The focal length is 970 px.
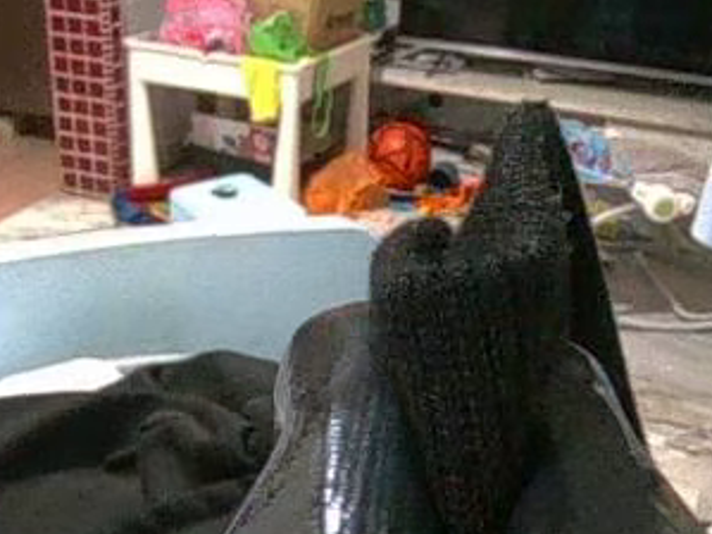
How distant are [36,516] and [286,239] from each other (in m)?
0.37

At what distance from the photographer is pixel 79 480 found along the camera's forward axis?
1.256 ft

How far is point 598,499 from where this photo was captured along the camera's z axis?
0.06 m

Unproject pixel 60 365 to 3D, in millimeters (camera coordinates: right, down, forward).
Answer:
(-188, 64, 627)

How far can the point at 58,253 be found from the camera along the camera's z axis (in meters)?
0.65

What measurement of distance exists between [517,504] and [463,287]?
0.051 feet

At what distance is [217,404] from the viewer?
42.9 centimetres

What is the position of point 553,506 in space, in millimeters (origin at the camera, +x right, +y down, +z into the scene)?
(13, 16, 63)

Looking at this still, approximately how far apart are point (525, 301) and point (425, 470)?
0.53 inches

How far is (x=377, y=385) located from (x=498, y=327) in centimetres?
1.1

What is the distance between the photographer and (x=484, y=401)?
0.210ft

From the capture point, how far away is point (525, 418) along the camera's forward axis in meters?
0.07

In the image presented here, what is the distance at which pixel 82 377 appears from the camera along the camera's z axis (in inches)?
23.10

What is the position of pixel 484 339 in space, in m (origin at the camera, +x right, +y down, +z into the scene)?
(0.008, 0.005, 0.063)

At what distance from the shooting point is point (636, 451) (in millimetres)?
69

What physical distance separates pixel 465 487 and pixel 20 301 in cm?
62.9

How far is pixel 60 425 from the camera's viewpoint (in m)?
0.40
